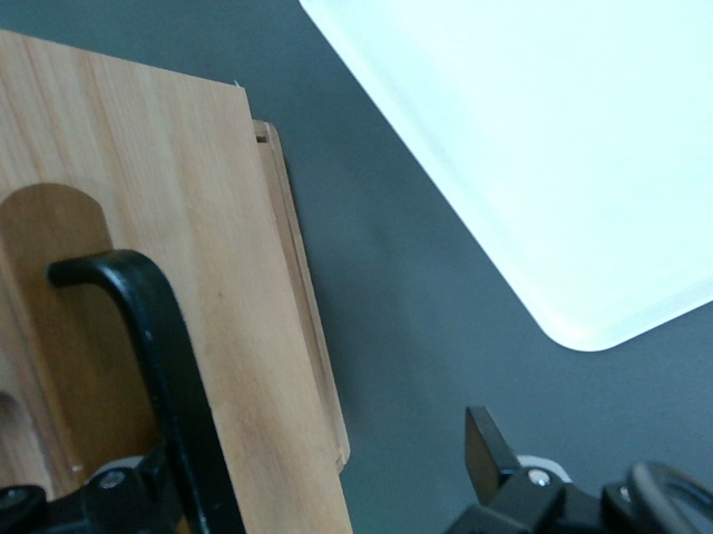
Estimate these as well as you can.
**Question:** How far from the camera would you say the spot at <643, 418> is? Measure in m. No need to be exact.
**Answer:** 0.32 m.

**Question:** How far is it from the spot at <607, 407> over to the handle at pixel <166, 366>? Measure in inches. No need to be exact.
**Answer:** 13 in.

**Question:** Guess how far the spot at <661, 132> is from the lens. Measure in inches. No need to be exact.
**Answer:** 11 in.

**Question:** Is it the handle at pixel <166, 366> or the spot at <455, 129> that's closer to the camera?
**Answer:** The handle at pixel <166, 366>.

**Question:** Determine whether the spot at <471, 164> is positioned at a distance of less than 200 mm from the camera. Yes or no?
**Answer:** No.

